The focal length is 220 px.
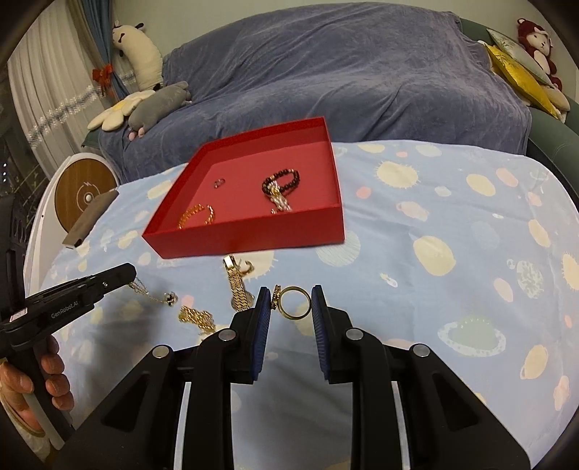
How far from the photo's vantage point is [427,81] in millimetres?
603

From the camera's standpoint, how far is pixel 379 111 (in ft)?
2.100

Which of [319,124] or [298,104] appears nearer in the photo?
[319,124]

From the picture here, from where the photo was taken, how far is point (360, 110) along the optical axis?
25.85 inches

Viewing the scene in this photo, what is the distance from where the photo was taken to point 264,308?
10.0 centimetres

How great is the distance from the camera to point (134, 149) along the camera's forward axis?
0.935 meters

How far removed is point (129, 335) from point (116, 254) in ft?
0.575

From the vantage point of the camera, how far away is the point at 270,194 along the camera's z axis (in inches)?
11.37

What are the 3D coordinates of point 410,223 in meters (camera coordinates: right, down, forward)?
(0.132, -0.012, 0.217)

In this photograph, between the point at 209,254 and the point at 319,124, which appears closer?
the point at 209,254

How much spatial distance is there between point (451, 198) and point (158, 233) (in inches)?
14.32

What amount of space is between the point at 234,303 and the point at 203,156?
1.025 ft

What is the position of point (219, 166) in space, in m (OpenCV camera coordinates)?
(-0.135, -0.132, 0.404)

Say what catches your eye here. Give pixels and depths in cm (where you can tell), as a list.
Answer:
- necklace (170,299)
- gold ring (295,303)
- round wooden charger (85,193)
- light blue patterned cloth (452,231): 19.7 cm
- blue throw (344,72): 78.2 cm
- brown case (91,217)

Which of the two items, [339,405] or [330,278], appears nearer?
[339,405]

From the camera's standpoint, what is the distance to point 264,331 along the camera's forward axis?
0.298 feet

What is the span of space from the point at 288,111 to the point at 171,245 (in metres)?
0.675

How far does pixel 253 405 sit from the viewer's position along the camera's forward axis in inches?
5.35
